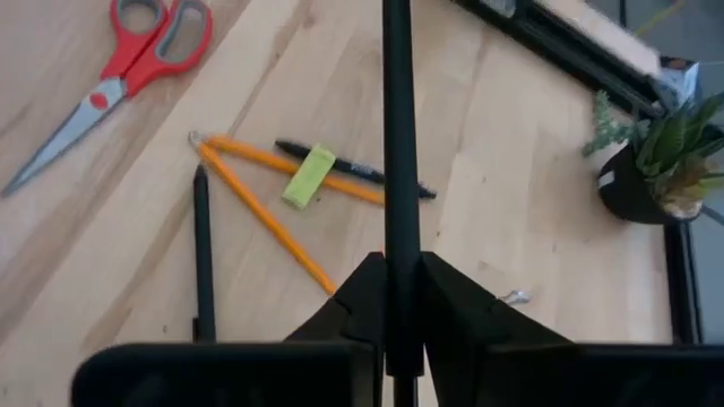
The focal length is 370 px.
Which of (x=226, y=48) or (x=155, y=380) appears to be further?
(x=226, y=48)

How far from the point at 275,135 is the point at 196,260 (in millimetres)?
115

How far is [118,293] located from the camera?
221mm

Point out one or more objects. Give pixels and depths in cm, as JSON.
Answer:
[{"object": "slim black pen", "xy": [396, 135], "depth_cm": 10.8}]

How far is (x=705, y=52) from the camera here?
255.7 cm

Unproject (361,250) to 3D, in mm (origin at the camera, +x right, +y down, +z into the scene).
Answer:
(-2, 35, 290)

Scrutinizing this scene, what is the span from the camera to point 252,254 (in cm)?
25.8

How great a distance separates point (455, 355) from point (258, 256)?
0.211 m

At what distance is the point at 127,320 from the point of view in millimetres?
218

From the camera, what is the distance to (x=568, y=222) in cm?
38.9

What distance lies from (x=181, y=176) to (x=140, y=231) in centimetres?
4.6

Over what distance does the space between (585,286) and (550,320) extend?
0.212 feet

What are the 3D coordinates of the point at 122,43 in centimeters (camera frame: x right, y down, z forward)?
(-17.6, -11.9, 26.5)

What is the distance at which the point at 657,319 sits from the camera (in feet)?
1.278

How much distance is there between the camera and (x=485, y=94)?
0.408m

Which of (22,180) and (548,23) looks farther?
(548,23)

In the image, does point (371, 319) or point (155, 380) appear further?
point (371, 319)

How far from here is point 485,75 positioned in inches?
16.53
